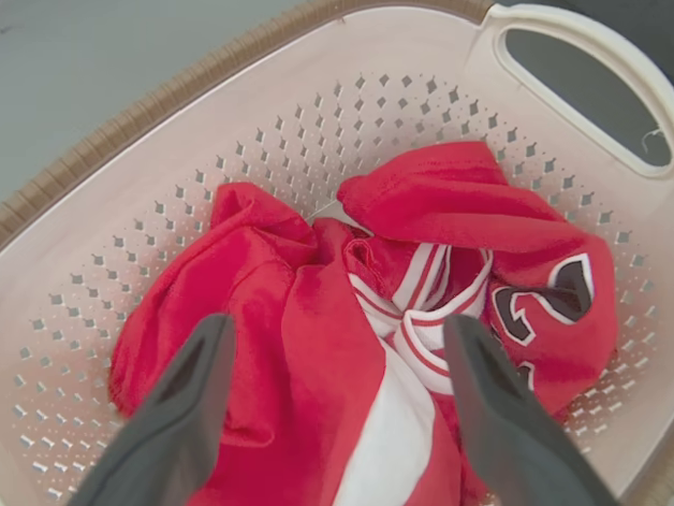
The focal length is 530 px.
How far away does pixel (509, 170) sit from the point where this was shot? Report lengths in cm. 25.5 centimetres, roughly.
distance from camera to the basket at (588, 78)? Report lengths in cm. Maybe 41.0 centimetres.
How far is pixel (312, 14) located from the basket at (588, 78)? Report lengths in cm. About 27.4 centimetres, straight-line.
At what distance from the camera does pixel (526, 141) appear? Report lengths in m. About 0.242 metres.
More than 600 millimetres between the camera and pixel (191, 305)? No
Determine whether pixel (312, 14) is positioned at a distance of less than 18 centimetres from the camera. No
